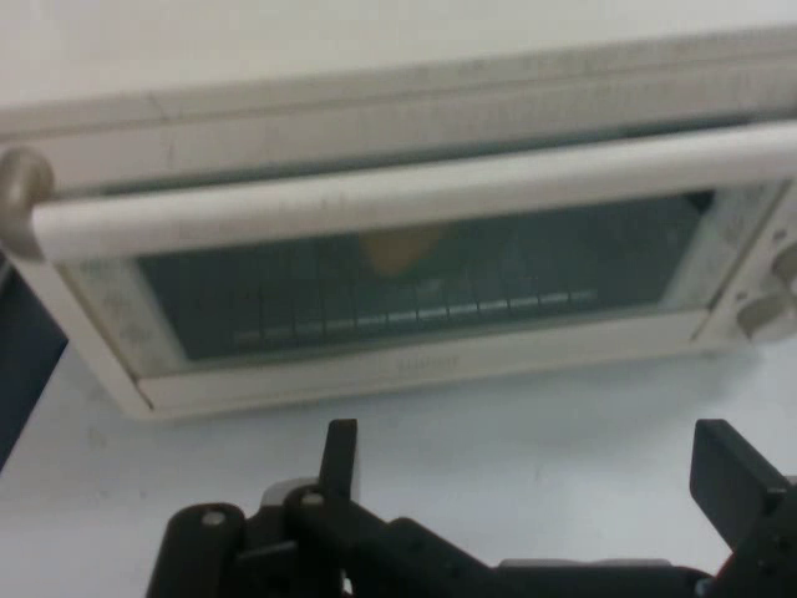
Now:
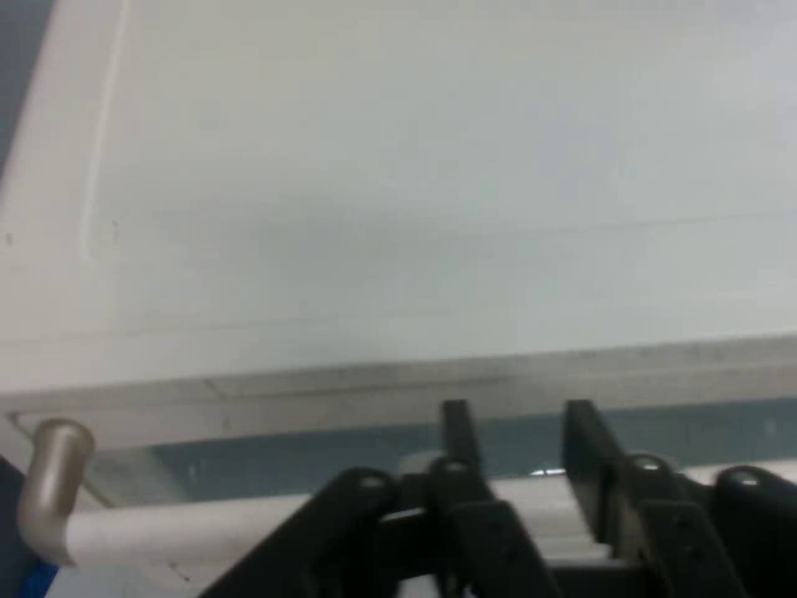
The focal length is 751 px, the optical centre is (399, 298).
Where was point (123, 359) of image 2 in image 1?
[73, 86]
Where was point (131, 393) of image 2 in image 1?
[82, 116]
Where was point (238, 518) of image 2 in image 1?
[184, 203]
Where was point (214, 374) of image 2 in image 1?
[155, 93]
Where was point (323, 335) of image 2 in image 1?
[250, 60]
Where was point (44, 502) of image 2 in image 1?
[10, 200]
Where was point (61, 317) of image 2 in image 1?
[15, 60]
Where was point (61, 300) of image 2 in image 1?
[14, 49]
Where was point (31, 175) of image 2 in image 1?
out of view
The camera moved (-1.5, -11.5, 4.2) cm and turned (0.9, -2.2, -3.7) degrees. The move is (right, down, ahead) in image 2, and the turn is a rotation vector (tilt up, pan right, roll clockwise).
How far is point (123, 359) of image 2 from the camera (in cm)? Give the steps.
Match in image 1: (73, 86)
Lens distortion: small
Without the rotation = (73, 86) rotated by (-0.9, 2.2, 3.7) degrees = (122, 83)
Disparity in y = 83 - 359 = -276 px
Pixels from centre = 83 - 298 = -215 px
Depth = (focal length * move down - pixels from centre * move ahead) / disparity = (751 * (-11.5) - (-215) * 4.2) / (-276) = (-8636.5 - (-903)) / (-276) = -7733.5 / (-276) = 28.0 cm
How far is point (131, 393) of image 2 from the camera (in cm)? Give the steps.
Match in image 1: (82, 116)
Lens distortion: small
Without the rotation = (82, 116) rotated by (-0.9, 2.2, 3.7) degrees = (128, 112)
Disparity in y = 112 - 393 = -281 px
Pixels from centre = 112 - 298 = -186 px
Depth = (focal length * move down - pixels from centre * move ahead) / disparity = (751 * (-11.5) - (-186) * 4.2) / (-281) = (-8636.5 - (-781.2)) / (-281) = -7855.3 / (-281) = 28.0 cm
